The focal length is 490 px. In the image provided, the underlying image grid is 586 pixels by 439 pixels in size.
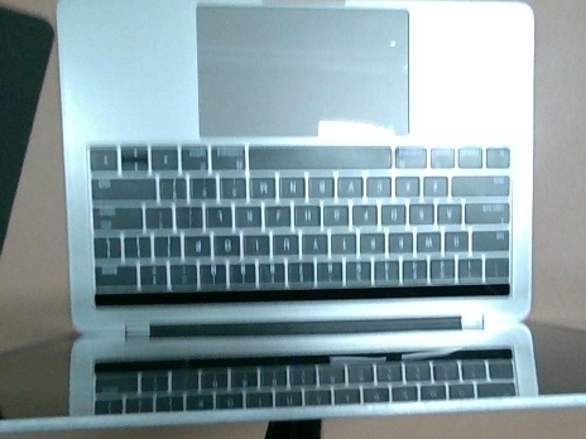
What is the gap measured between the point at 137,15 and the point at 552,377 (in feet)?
1.10

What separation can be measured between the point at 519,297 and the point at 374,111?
159 millimetres

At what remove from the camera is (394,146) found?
1.038 feet

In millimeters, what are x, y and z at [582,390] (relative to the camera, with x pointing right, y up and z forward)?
(164, -97, 260)

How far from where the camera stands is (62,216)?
32.4cm

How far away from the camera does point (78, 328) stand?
32.0cm

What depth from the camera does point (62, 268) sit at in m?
0.33

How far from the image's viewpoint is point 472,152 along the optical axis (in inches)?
12.44

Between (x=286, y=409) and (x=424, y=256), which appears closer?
(x=286, y=409)

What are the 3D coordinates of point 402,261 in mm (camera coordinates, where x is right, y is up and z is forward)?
(72, -28, 318)

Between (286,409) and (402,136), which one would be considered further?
(402,136)

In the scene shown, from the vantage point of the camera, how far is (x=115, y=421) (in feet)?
0.85

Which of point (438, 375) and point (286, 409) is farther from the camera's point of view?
point (438, 375)

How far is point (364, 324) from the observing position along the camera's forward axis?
0.32 meters

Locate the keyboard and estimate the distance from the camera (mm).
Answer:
(301, 223), 317 mm

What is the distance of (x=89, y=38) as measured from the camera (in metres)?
0.32

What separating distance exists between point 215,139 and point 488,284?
20.3cm

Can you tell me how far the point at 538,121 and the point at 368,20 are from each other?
0.13m
